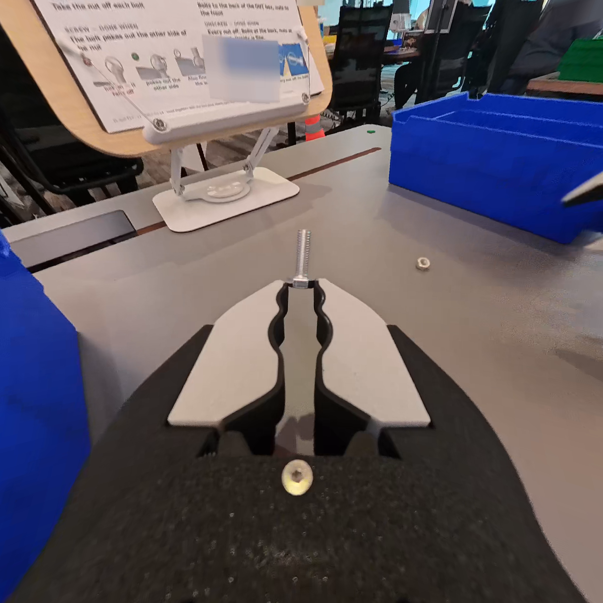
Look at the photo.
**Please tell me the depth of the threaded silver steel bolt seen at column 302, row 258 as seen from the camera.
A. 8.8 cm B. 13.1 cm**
B.

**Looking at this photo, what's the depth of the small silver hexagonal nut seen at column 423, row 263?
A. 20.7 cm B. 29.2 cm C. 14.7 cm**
B.

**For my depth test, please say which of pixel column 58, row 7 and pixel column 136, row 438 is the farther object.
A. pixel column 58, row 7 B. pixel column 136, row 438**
A.

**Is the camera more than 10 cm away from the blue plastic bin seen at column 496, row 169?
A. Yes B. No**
A.

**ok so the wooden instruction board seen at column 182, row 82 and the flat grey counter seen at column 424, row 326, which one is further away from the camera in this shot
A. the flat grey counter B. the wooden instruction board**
B.

